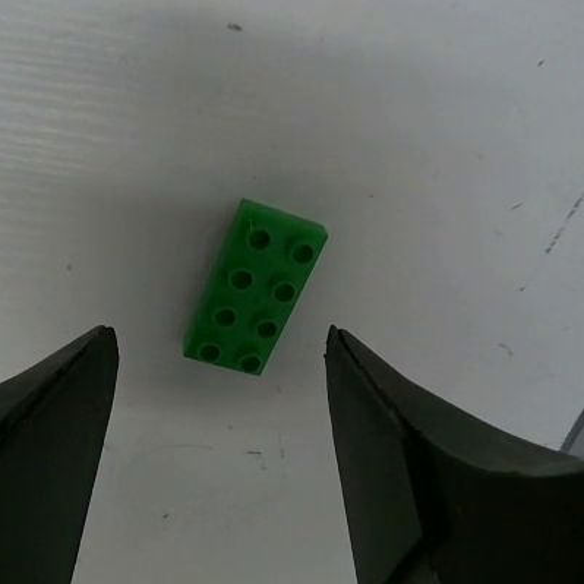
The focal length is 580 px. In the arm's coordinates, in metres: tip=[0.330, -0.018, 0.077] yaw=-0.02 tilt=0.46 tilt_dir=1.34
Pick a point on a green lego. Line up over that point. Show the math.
Green lego: pixel (271, 249)
Where the gripper would land: (209, 250)
Offset right in the picture ≈ 0.021 m
Offset up in the picture ≈ 0.003 m
Picture right, in the arm's axes = (cos(yaw), sin(yaw)) = (cos(-0.02), sin(-0.02)) = (1.000, -0.020)
Picture up, in the arm's axes = (-sin(yaw), cos(yaw)) = (0.020, 1.000)
Move = offset right · picture right + offset up · picture up = 0.021 · (1.000, -0.020) + 0.003 · (0.020, 1.000) = (0.021, 0.003) m
New position = tip + move = (0.330, -0.018) + (0.021, 0.003) = (0.351, -0.015) m
Distance to move = √(0.021² + 0.003²) = 0.021 m
Already lined up (within 0.02 m)? 0.021 ≥ 0.02, so no
